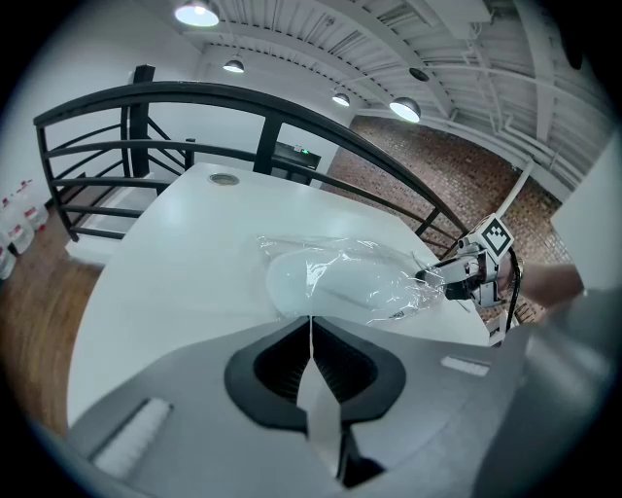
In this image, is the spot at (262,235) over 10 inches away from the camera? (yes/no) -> no
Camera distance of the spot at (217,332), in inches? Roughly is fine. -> 4 inches
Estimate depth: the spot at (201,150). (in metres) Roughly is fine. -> 0.42 metres
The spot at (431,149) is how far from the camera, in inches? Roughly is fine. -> 90 inches
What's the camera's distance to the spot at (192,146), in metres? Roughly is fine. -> 0.40 metres
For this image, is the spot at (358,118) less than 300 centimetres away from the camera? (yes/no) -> no
